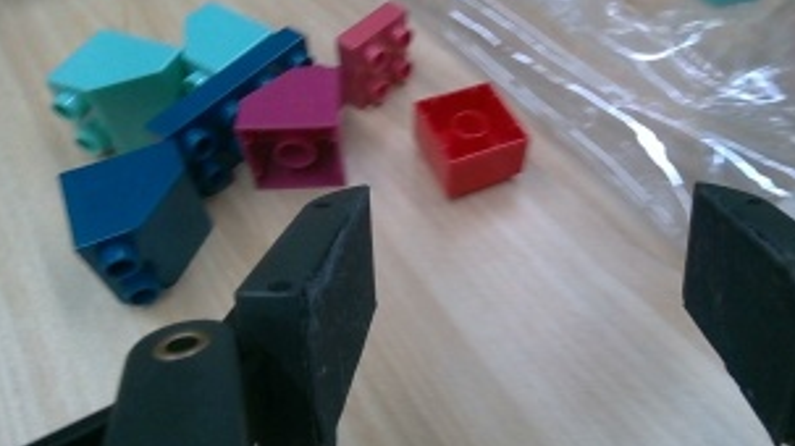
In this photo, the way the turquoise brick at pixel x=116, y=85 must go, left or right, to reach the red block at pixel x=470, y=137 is right.
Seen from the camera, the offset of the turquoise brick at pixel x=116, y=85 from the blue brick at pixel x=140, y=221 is 0.027 meters to the left, 0.042 meters up and 0.031 meters forward.
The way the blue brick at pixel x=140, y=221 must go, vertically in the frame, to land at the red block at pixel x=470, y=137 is up.
